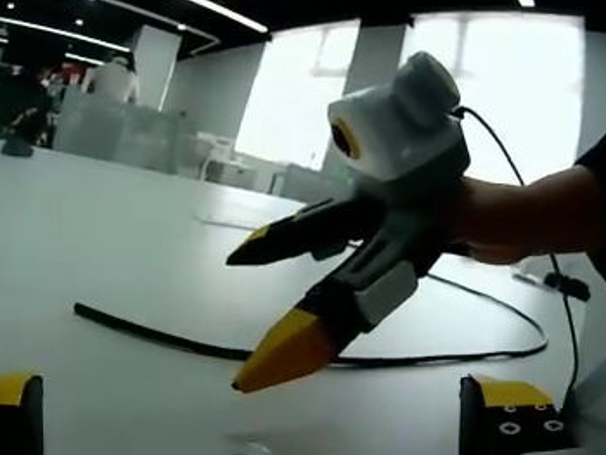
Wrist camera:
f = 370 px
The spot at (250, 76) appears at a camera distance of 489.4 centimeters.
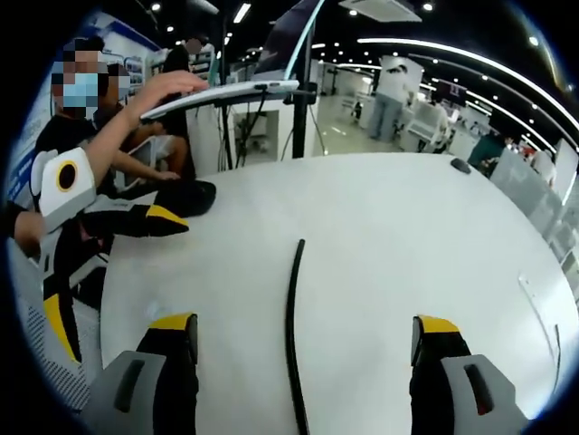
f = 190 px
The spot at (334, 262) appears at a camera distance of 19.3 centimeters.
